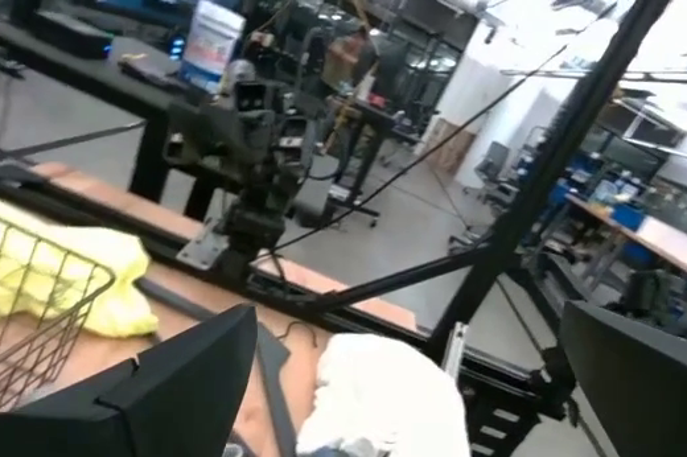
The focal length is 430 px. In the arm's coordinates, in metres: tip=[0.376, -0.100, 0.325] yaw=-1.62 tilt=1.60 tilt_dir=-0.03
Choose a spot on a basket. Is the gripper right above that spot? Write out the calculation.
Basket: at (21, 285)
Where the gripper would land: below the image
Gap right in the image ~ -0.255 m
Gap up in the image ~ 0.270 m
Image right, in the arm's axes = (cos(yaw), sin(yaw)) = (cos(-1.62), sin(-1.62)) = (-0.049, -0.999)
Image up, in the arm's axes = (-sin(yaw), cos(yaw)) = (0.999, -0.049)
Move = gap right * image right + gap up * image up = -0.255 * (-0.049, -0.999) + 0.270 * (0.999, -0.049) = (0.282, 0.242) m
New position = tip + move = (0.376, -0.100) + (0.282, 0.242) = (0.658, 0.142) m
Distance to move = sqrt(0.282**2 + 0.242**2) = 0.372 m
Lined up (within 0.02 m)? 0.372 >= 0.02, so no
